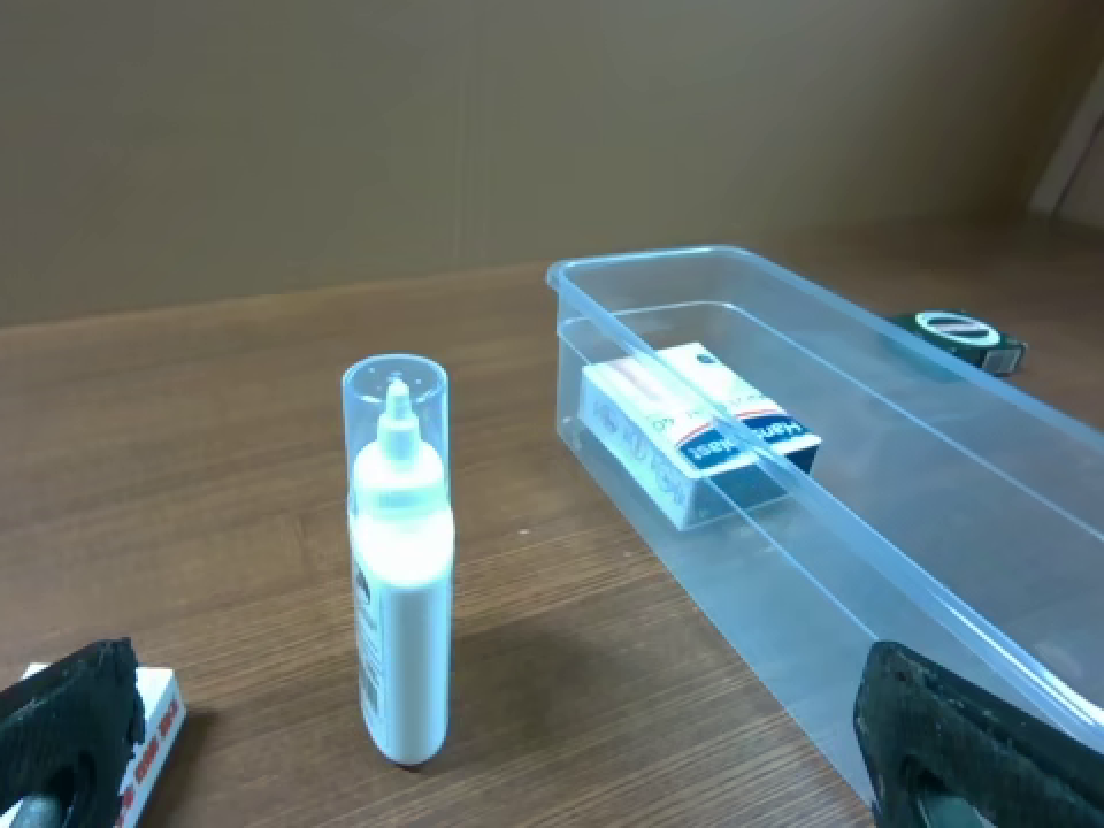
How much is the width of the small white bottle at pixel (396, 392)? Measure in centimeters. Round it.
approx. 3 centimeters
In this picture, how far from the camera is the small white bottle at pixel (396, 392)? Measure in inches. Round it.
approx. 8 inches
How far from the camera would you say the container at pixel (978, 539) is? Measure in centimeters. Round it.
approx. 33 centimeters
